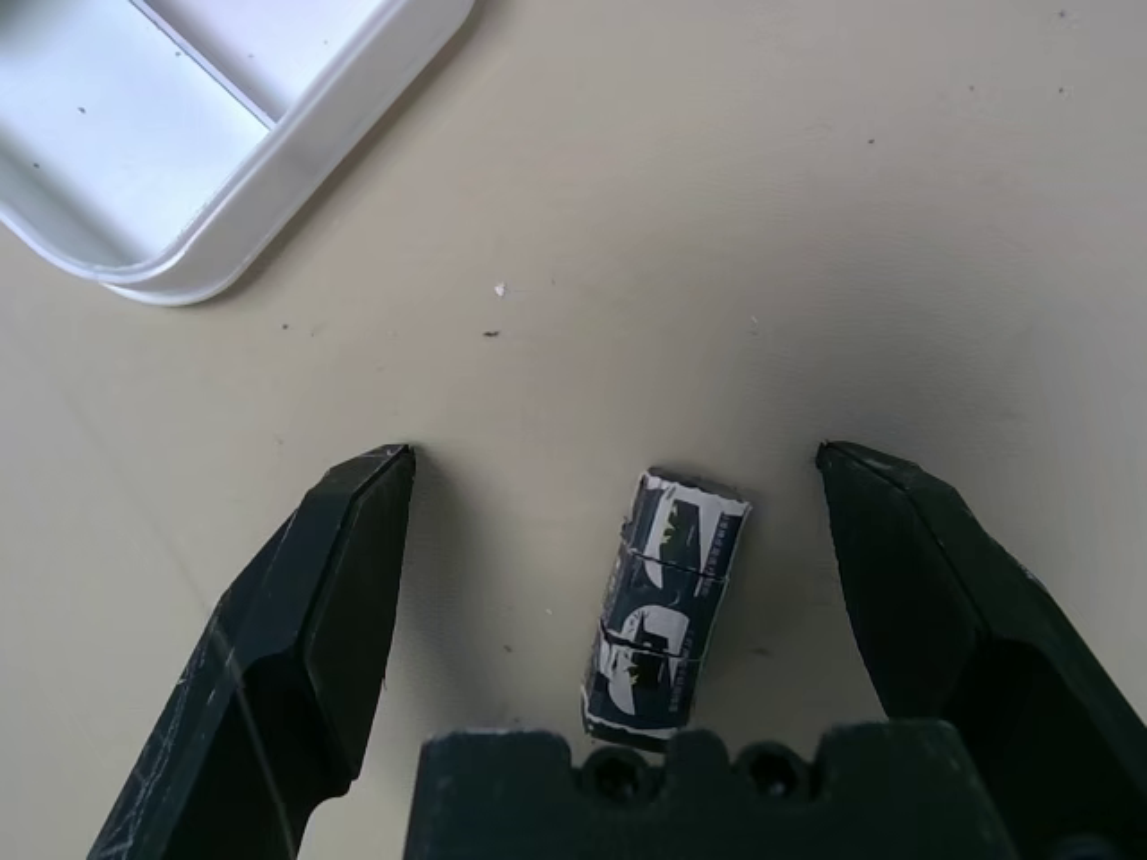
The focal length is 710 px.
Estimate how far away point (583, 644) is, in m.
0.121
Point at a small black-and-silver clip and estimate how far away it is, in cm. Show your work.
Location: (665, 608)
Opposite edges: (605, 596), (710, 626)
Span in pixels = sqrt((710 - 605)**2 + (626 - 596)**2) = 109 px
Actual span ~ 1.7 cm
Distance from the camera = focal length * actual span / span in pixels = 710 * 1.7 / 109 = 11.1 cm
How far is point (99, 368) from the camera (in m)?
0.120
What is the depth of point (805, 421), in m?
0.120
